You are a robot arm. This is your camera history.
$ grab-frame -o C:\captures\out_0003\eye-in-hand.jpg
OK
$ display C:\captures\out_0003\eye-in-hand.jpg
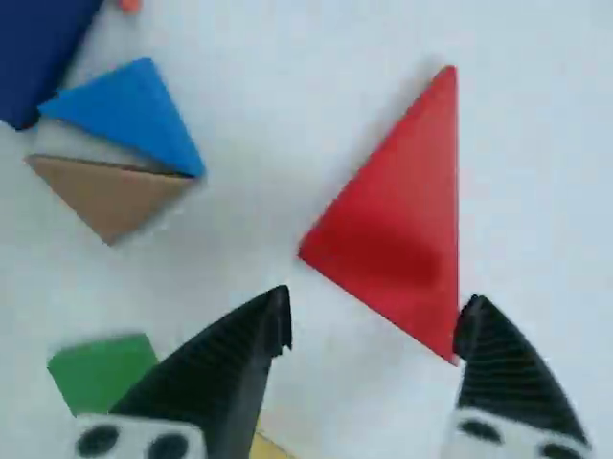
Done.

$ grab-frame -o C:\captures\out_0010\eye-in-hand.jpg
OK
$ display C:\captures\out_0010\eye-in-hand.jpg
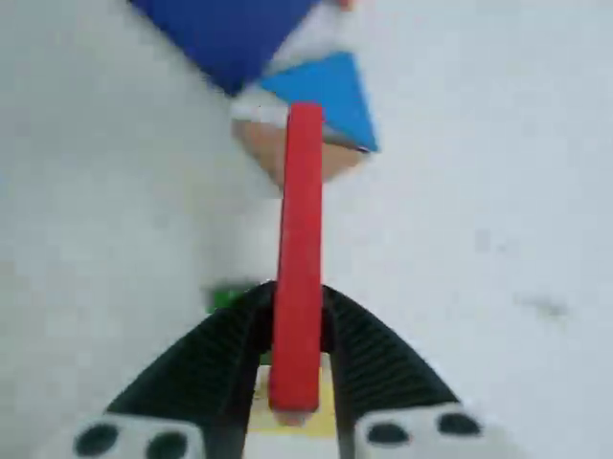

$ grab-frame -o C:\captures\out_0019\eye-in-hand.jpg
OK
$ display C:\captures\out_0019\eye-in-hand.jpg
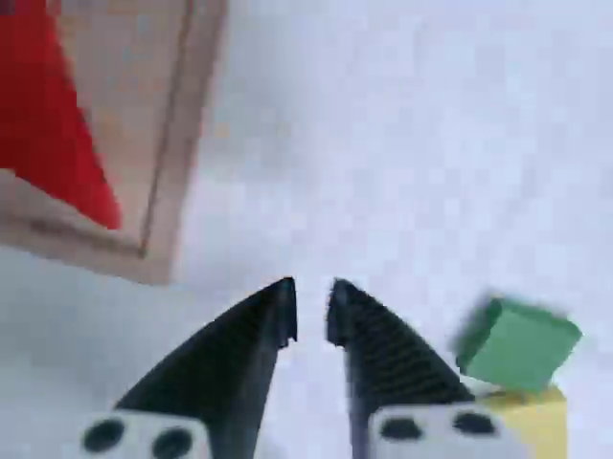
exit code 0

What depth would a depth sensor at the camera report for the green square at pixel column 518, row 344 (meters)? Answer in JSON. {"value_m": 0.172}
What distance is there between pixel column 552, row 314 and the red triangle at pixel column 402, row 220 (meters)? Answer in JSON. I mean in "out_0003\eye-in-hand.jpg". {"value_m": 0.065}
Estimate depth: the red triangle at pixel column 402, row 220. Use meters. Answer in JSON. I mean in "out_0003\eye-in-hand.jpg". {"value_m": 0.137}
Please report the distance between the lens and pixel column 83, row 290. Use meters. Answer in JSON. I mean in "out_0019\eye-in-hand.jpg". {"value_m": 0.175}
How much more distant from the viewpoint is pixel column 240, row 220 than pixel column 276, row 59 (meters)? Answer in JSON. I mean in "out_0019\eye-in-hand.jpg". {"value_m": 0.023}
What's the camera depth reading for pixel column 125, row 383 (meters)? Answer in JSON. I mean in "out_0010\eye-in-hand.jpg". {"value_m": 0.206}
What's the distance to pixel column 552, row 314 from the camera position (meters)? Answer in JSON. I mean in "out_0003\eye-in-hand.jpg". {"value_m": 0.151}
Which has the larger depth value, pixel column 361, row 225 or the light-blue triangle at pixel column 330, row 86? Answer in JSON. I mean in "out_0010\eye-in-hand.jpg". {"value": "pixel column 361, row 225"}
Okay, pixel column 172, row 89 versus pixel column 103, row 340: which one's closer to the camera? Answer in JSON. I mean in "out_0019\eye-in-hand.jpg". {"value": "pixel column 172, row 89"}
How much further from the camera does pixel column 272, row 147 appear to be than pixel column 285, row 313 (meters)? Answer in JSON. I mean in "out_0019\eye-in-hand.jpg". {"value_m": 0.029}
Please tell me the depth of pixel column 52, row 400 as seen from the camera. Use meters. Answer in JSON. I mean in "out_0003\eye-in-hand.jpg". {"value_m": 0.173}
